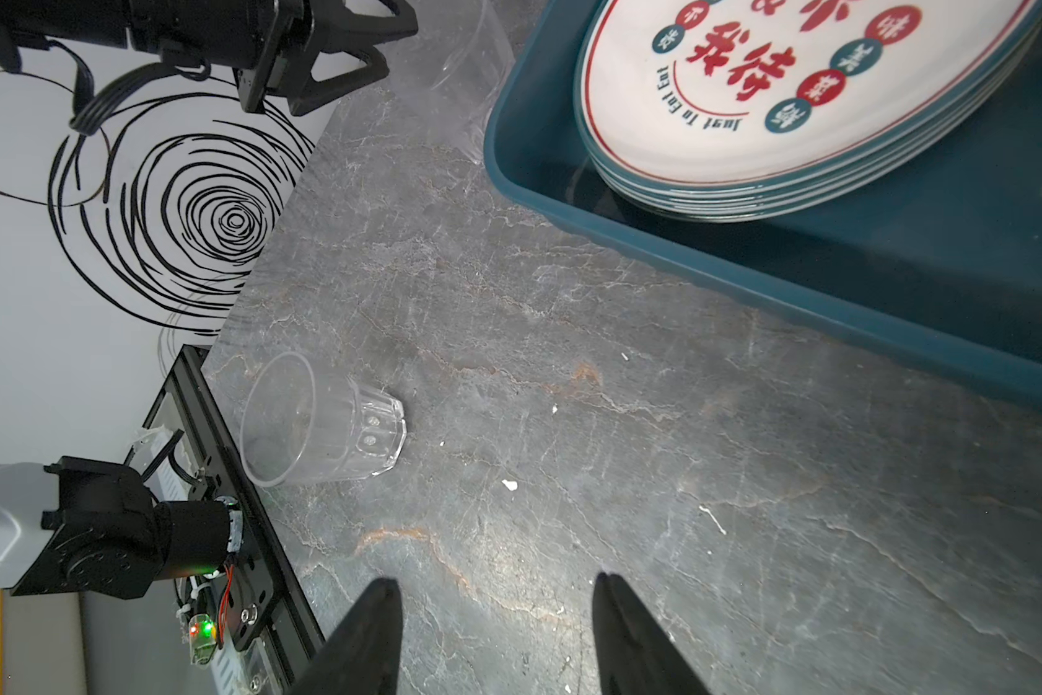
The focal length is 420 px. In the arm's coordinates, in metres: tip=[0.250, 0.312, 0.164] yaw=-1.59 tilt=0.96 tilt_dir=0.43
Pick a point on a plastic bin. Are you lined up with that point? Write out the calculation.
Plastic bin: at (947, 268)
Where the gripper would land, going straight down: (647, 554)
Gap right in the picture ≈ 0.141 m
Gap up in the picture ≈ 0.107 m
Picture right, in the arm's axes = (cos(yaw), sin(yaw)) = (cos(-1.59), sin(-1.59)) = (-0.019, -1.000)
Picture up, in the arm's axes = (-sin(yaw), cos(yaw)) = (1.000, -0.019)
Move = gap right * picture right + gap up * picture up = 0.141 * (-0.019, -1.000) + 0.107 * (1.000, -0.019) = (0.104, -0.143) m
Target = tip + move = (0.250, 0.312) + (0.104, -0.143) = (0.354, 0.169) m
Distance to move = sqrt(0.104^2 + (-0.143)^2) = 0.177 m
Lined up (within 0.02 m)? 0.177 >= 0.02, so no
